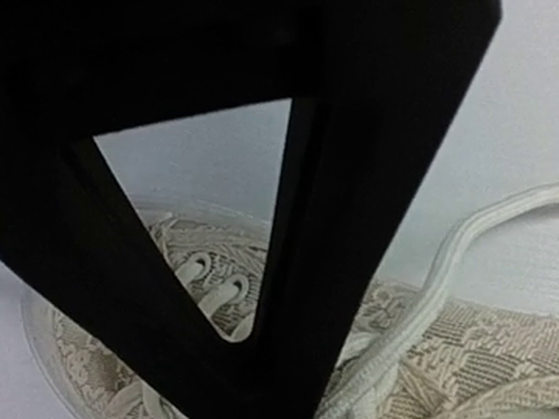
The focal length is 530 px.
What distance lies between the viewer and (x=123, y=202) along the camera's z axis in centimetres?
8.3

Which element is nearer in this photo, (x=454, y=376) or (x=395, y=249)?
(x=454, y=376)

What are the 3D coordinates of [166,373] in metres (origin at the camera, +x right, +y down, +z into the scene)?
(-0.016, 0.023, 0.070)

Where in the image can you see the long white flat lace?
[483, 227]

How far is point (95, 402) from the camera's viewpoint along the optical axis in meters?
0.159

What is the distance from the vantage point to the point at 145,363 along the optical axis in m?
0.069

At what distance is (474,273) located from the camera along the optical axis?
0.167 metres

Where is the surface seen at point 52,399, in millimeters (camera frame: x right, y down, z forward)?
(-110, 91, 228)

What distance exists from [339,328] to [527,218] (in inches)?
4.64

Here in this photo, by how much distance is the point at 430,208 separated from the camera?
0.584 ft

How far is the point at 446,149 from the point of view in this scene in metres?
0.180

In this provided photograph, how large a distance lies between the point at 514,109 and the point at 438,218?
0.048 metres

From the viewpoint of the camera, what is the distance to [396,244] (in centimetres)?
18.0

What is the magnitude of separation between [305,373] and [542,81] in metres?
0.148

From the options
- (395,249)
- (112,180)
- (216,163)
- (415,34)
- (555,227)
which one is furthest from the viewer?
(216,163)

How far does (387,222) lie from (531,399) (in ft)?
0.184

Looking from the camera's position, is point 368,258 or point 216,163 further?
point 216,163

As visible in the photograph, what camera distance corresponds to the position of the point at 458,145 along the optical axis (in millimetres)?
179
